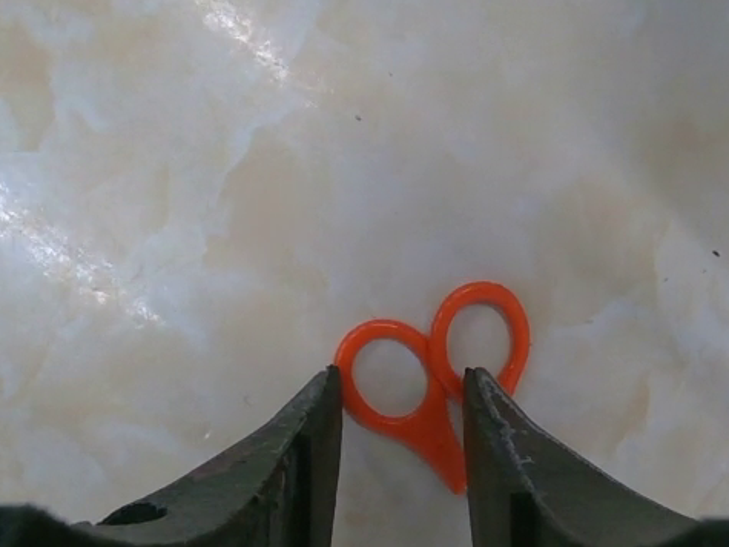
- Estimate the distance that separates the scissors seen at [438, 429] and the spot at pixel [628, 383].
- 4.7 cm
- How far apart are the spot at pixel [146, 361] and the spot at pixel [451, 427] in real space, point to point?
- 7.1 cm
- Need depth of the scissors seen at [438, 429] from the camera.
- 15.4 cm
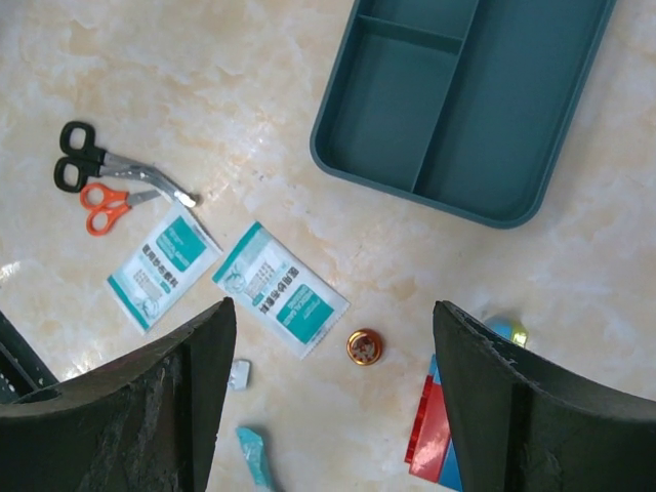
- Estimate the distance that separates the small round tin seen at [365, 346] and the teal tray seen at [464, 103].
- 18.6 cm
- How far apart are the spot at pixel [142, 127] and the spot at pixel [503, 126] in real space, point to point?
- 28.7 cm
- Need depth of the small round tin seen at [365, 346] from the camera.
- 31.9 cm
